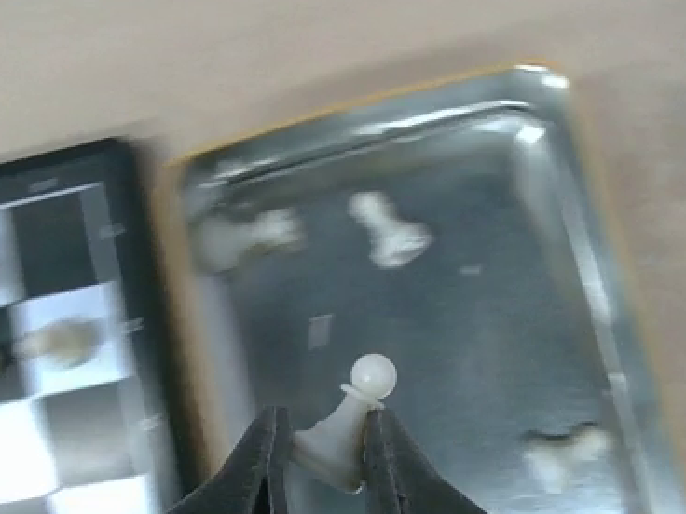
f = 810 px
Going straight from point (172,211) to the tin at (481,351) covers 11.4 centimeters.
Measured from the camera, the tin at (481,351) is 26.0 centimeters away.
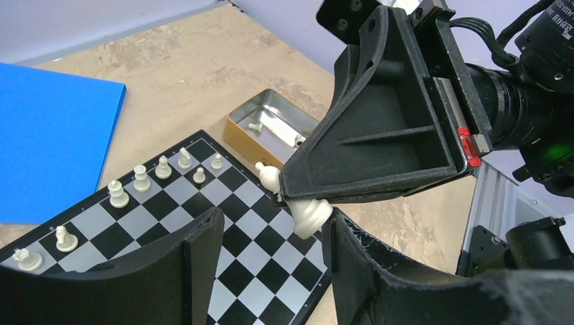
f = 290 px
Going straight from point (249,219) to the gold tin at (233,125) covers 13.9 centimeters.
Measured from the camera, point (218,121) is 48.3 centimeters away.
